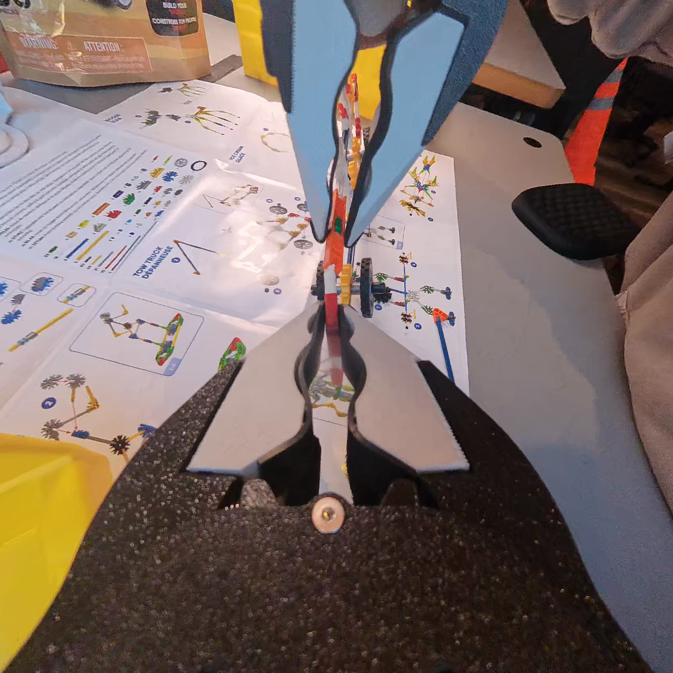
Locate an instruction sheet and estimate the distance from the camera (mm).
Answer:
[225, 291], 230 mm

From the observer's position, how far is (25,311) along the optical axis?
190mm

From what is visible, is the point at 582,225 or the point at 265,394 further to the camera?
the point at 582,225

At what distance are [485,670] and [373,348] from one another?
0.08 m

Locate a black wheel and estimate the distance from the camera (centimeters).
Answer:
(366, 287), 20.0 centimeters

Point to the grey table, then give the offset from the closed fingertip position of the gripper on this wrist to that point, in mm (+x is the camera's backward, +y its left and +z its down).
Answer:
(510, 327), offset (-116, -165, 6)

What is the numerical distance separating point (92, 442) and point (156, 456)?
0.454 feet

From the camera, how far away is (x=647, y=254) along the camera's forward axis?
0.31 metres

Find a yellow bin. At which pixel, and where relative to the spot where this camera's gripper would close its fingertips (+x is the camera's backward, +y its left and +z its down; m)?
[43,510], offset (0.047, 0.109, 0.079)

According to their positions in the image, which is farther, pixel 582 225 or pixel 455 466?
pixel 582 225

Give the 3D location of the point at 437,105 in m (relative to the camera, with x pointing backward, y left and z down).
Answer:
(-0.125, -0.045, -0.102)

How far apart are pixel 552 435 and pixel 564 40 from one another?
1.13 m

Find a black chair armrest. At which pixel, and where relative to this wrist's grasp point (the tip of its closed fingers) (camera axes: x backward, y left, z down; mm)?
(575, 222), offset (-200, -299, -128)

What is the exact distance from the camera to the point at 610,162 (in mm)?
2463

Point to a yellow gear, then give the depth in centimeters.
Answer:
(346,277), 17.3 centimeters

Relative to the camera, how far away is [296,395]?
8.3cm

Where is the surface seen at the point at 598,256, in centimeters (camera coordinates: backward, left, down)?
(-35.2, -32.7, -9.9)

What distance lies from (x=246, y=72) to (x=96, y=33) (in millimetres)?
195

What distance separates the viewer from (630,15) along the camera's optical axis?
205 millimetres

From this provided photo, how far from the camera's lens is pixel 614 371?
264mm

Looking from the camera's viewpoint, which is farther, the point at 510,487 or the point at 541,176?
the point at 541,176

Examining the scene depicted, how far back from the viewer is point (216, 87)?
40.4cm

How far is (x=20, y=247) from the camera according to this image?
21.4 cm
